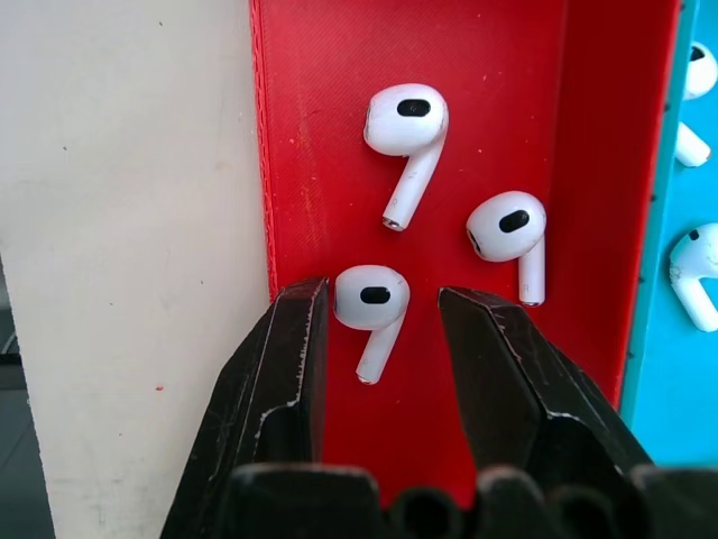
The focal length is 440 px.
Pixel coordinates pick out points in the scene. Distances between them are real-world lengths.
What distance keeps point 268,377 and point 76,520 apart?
9.8 cm

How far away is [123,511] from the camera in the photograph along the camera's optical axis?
119mm

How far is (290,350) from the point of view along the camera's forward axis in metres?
0.068

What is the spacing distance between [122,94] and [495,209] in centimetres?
8.7

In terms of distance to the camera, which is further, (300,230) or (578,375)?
(300,230)

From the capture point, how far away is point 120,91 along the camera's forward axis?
3.78 inches

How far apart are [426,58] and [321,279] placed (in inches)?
2.16

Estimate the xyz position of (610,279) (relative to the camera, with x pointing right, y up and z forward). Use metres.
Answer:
(0.054, -0.002, 0.092)

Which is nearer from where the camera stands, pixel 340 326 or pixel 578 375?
pixel 578 375

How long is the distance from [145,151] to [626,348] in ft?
0.367

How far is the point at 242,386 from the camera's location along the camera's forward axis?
0.064m

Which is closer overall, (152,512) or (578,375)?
(578,375)

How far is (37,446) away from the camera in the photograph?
12.4cm

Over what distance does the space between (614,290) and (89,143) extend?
0.386 feet

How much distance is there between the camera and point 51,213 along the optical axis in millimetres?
100

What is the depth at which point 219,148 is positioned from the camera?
10.0cm

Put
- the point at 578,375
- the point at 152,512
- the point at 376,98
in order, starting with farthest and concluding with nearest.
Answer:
the point at 152,512 > the point at 376,98 > the point at 578,375

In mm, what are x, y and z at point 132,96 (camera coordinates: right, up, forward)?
(-48, 38, 96)

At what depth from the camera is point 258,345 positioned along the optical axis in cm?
7.1

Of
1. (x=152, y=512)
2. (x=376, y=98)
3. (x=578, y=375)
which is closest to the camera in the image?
(x=578, y=375)

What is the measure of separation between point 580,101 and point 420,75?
3.6 centimetres

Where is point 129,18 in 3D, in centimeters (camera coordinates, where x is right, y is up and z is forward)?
(-4.8, 5.3, 9.3)

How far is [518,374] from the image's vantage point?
6.6cm
